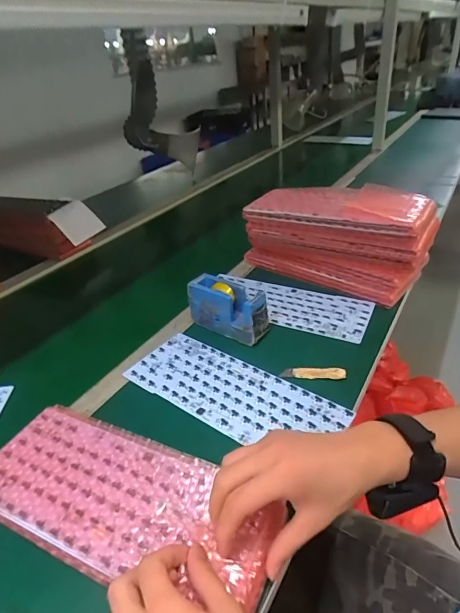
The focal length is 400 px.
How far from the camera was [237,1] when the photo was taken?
65.6cm

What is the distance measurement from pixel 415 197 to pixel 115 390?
57.5 centimetres

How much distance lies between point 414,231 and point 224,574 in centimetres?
52.3

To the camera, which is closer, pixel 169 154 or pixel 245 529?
pixel 245 529

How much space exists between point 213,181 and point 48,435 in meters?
1.128

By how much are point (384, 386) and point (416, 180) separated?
662 millimetres

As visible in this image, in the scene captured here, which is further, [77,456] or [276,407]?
[276,407]

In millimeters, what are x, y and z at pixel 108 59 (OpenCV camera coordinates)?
(-560, -1141, 1857)

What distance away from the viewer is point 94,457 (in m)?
0.447

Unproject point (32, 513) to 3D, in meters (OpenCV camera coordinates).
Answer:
(-0.195, 0.204, 0.396)

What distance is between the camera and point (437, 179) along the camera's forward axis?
1.257 m

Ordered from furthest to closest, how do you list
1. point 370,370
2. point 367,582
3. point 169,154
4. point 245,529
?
point 169,154 → point 370,370 → point 367,582 → point 245,529

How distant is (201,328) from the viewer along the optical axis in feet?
2.220

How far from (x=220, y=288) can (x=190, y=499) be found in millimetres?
326

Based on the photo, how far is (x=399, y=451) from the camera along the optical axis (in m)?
0.360

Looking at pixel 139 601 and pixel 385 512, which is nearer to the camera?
pixel 139 601

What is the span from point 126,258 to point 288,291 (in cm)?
88.2

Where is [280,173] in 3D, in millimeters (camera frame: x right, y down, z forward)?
(259, -679, 2045)

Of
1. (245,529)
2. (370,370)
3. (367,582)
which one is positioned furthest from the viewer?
(370,370)

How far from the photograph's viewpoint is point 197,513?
0.384 m

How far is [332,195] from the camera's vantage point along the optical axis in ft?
2.422

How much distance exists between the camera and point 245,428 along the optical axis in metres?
0.496

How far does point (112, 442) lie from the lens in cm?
46.0
